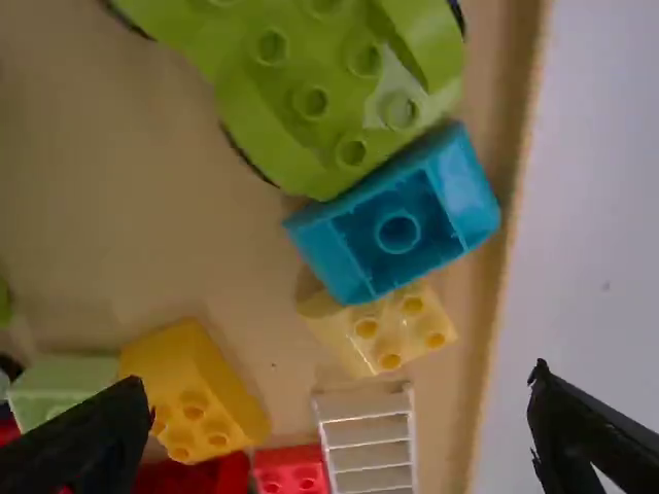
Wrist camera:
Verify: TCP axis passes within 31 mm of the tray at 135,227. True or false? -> false
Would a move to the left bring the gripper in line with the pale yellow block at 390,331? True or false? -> false
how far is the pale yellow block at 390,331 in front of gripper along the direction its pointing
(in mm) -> 39
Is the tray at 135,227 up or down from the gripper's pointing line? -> up
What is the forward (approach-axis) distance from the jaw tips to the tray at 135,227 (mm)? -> 55
